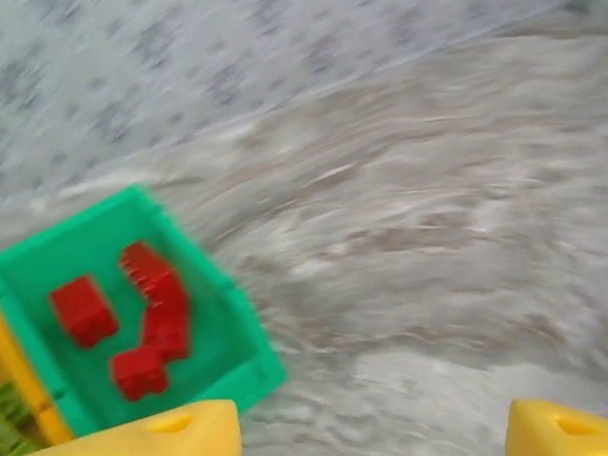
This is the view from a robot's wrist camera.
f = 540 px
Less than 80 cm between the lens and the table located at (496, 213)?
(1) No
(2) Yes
(2) Yes
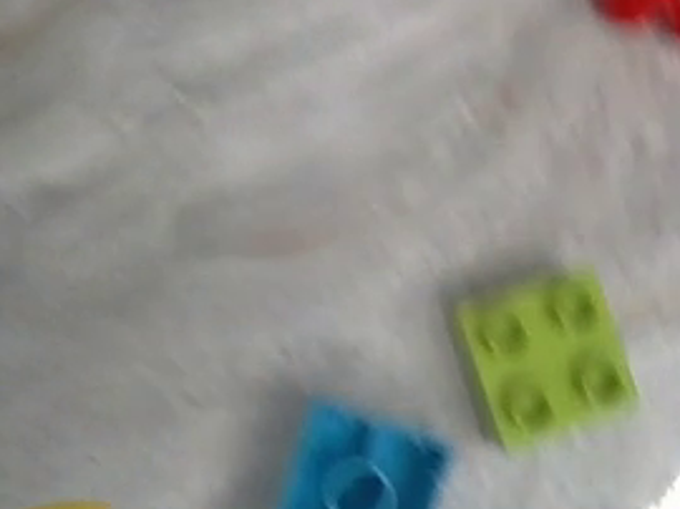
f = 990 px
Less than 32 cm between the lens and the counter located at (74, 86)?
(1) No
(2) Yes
(2) Yes
